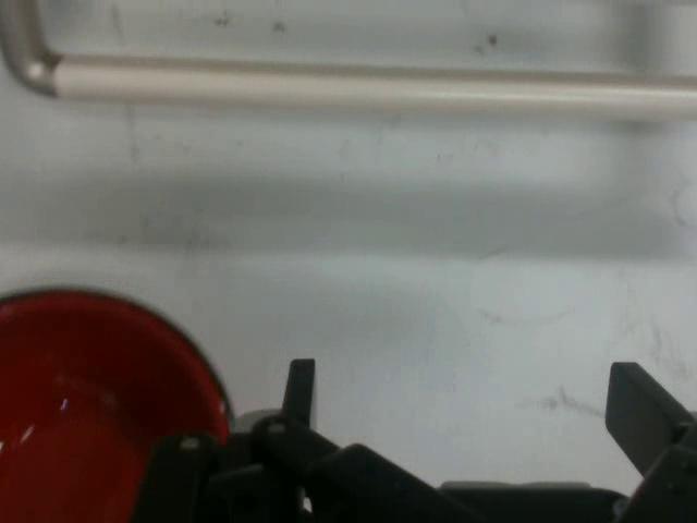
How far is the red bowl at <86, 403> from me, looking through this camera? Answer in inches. 12.1 in
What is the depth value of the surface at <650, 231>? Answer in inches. 14.3 in
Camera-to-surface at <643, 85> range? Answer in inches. 11.6 in
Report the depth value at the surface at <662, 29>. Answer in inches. 16.3 in
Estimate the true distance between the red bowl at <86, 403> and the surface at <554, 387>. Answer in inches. 8.8 in
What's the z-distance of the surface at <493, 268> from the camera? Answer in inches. 13.8 in
